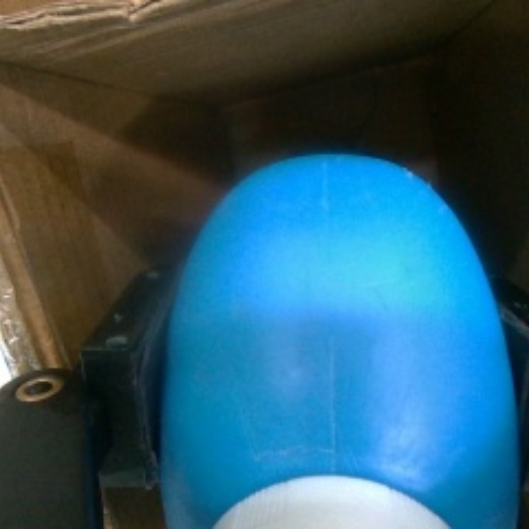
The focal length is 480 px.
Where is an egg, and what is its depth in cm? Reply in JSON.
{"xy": [336, 340], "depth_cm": 6.6}
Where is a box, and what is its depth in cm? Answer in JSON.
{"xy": [76, 166], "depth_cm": 9.5}
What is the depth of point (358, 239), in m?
0.073
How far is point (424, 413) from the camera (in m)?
0.063
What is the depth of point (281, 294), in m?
0.070
